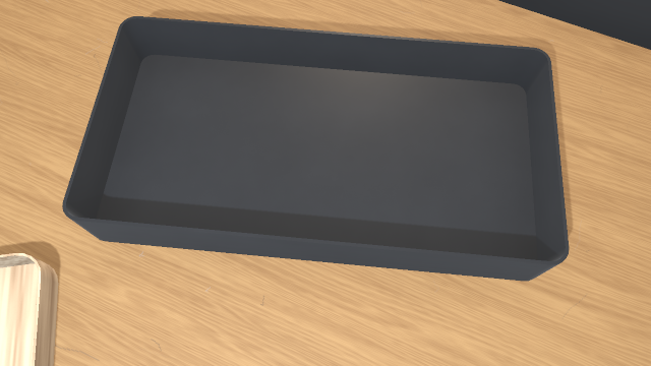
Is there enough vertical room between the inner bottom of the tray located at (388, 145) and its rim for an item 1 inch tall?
Yes
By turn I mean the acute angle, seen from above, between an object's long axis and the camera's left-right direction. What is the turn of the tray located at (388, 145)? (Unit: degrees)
Approx. 5 deg
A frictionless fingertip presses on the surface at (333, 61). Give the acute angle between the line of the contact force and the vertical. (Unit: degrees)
Approx. 90 deg
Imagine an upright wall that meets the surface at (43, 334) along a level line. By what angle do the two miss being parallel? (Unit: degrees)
Approx. 0 deg
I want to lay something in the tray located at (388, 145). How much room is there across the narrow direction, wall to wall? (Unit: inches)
Approx. 7 inches
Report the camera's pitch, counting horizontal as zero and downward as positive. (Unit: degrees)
Approx. 67 deg
